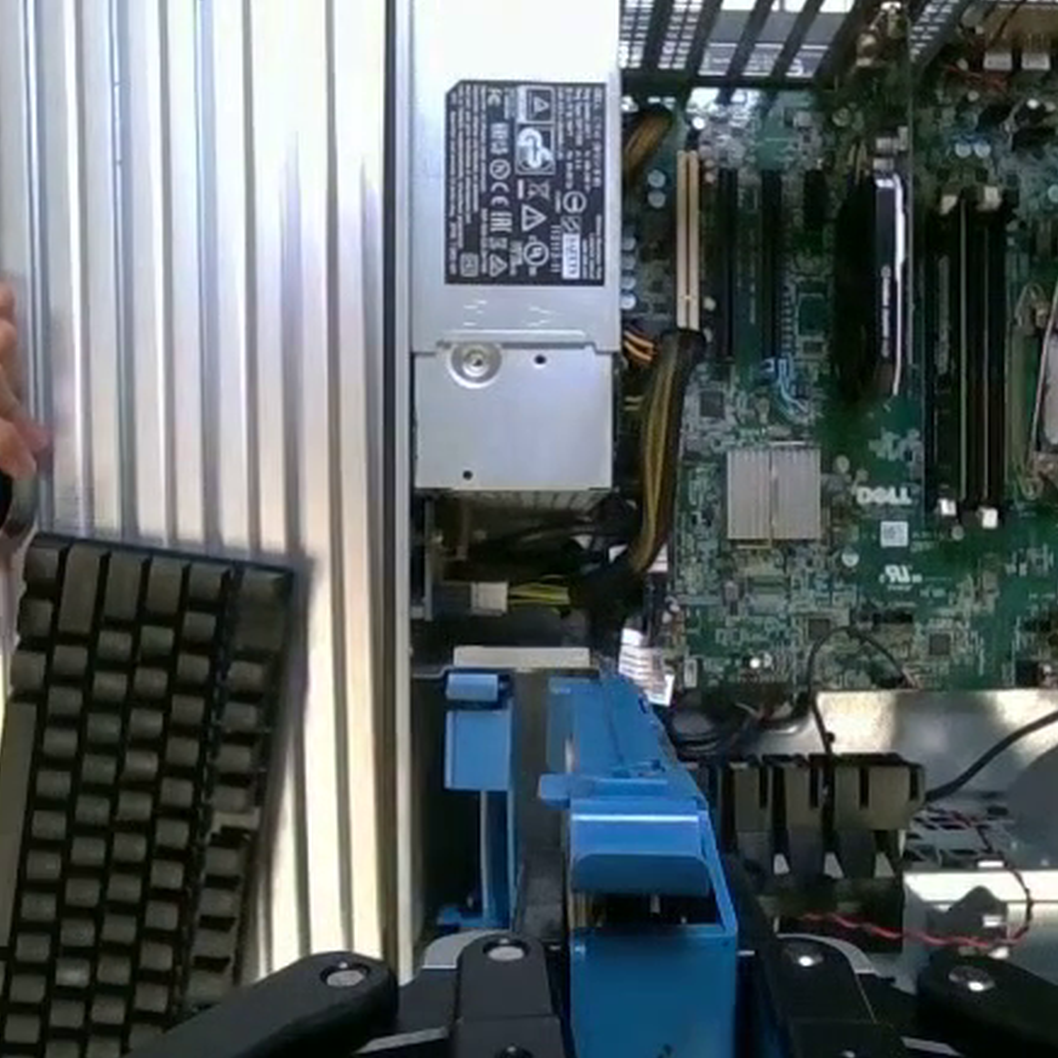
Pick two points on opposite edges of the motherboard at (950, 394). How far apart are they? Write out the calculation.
Real span: about 29.5 cm
Edges: (941, 69), (959, 688)
Apparent span = sqrt((959 - 941)^2 + (688 - 69)^2) = 619 px
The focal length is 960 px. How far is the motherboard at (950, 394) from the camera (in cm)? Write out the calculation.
Distance from the camera = focal length * real span / apparent span = 960 * 29.5 / 619 = 45.8 cm
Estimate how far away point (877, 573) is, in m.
0.456
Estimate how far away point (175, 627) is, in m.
0.438
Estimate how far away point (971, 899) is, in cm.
33.8
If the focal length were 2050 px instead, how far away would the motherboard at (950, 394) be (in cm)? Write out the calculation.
Distance from the camera = focal length * real span / apparent span = 2050 * 29.5 / 619 = 97.7 cm
